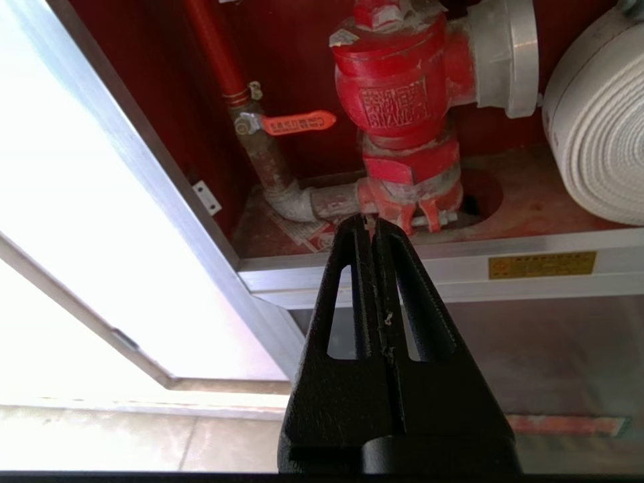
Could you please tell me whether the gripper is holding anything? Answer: The gripper's jaws are closed and do not appear to be holding anything.
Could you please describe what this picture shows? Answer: A black gripper points towards an open red cabinet containing a red hydrant valve, a pipe with an orange-red lever handle and a rolled white hose.
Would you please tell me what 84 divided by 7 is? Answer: It is 12.
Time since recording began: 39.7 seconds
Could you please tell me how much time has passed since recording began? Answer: 39.7 seconds have passed since recording began.
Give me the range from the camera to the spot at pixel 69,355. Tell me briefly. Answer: Roughly 1.298 m from the viewpoint.
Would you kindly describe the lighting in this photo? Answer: The left side is very bright and washed out, while the area on the right is darker.
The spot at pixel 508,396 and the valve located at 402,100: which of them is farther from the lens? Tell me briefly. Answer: The spot at pixel 508,396.
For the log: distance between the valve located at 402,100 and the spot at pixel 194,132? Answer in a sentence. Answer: It comes to 0.226 m.
